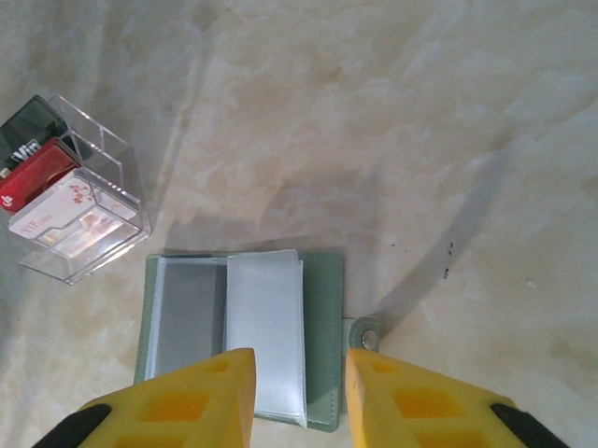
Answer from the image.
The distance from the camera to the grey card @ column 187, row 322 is 25.4 centimeters.
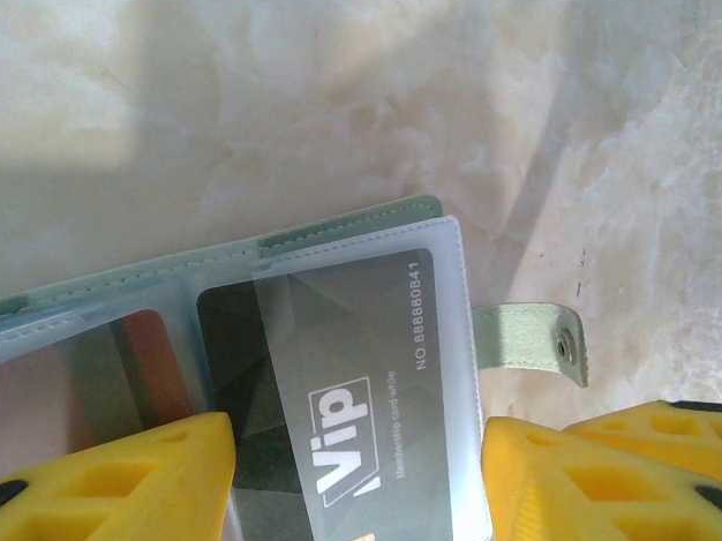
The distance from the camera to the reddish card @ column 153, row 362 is 8.7 centimeters.
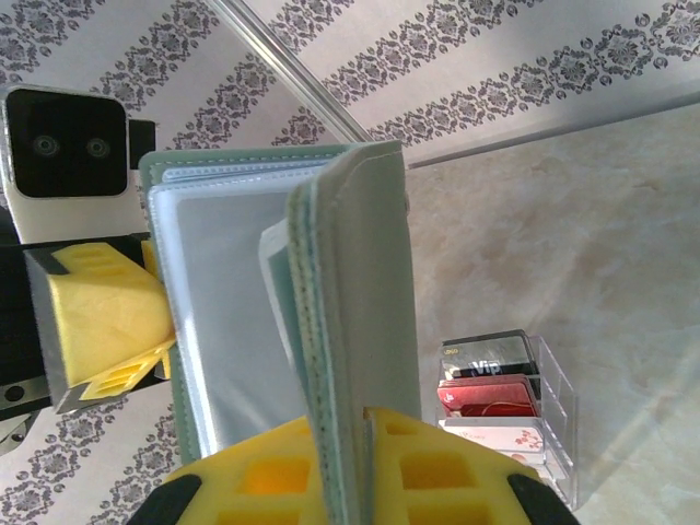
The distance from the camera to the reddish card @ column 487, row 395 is 36.5 centimeters.
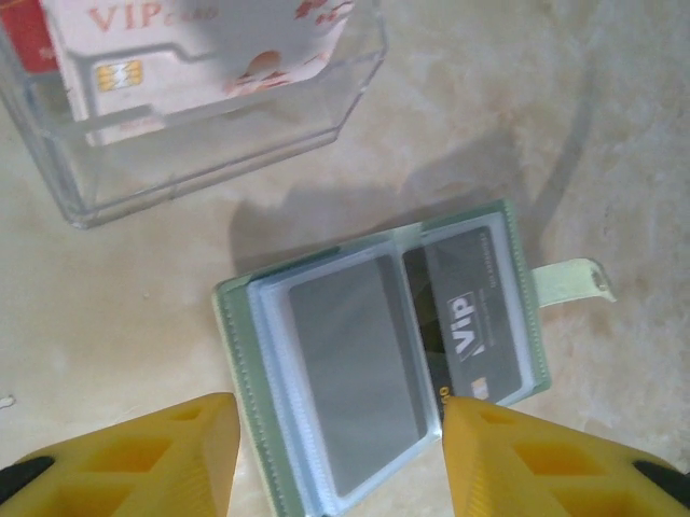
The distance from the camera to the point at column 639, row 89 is 33.0 centimeters.
